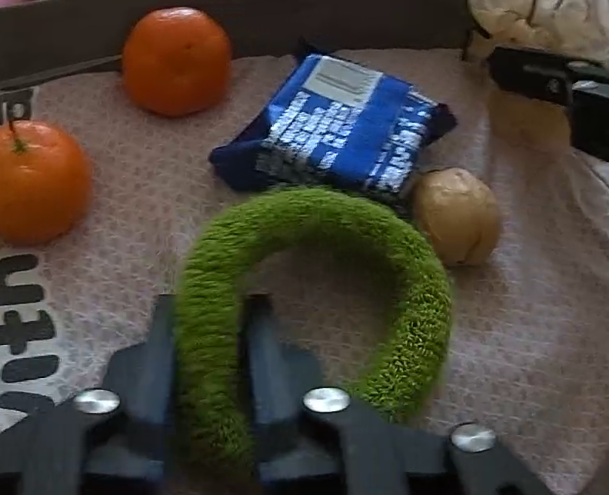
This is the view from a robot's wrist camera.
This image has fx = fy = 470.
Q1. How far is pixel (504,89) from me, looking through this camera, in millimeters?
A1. 174 mm.

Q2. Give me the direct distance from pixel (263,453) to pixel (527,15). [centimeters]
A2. 16.0 cm.

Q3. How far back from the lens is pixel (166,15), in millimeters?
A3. 141 mm.

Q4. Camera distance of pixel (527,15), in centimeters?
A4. 14.3 cm.

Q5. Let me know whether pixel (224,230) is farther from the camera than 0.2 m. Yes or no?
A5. No.

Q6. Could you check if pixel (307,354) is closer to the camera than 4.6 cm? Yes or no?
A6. No.

